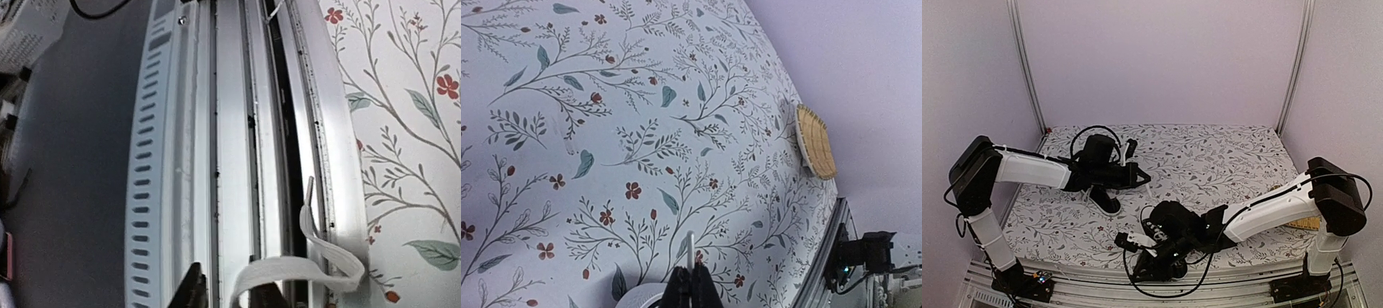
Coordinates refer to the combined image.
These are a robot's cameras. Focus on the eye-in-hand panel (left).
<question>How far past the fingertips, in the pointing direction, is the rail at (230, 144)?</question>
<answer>It's 3.8in.</answer>
